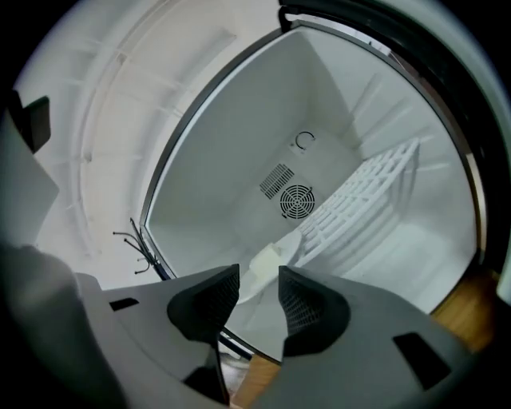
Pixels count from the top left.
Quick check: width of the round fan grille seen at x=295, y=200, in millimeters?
Approximately 88 mm.
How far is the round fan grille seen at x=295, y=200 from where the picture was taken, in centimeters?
29.4 cm or so.
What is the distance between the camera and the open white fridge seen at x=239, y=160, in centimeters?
23.9 cm.
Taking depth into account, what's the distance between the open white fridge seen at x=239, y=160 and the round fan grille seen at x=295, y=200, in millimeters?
Just about 164 mm.
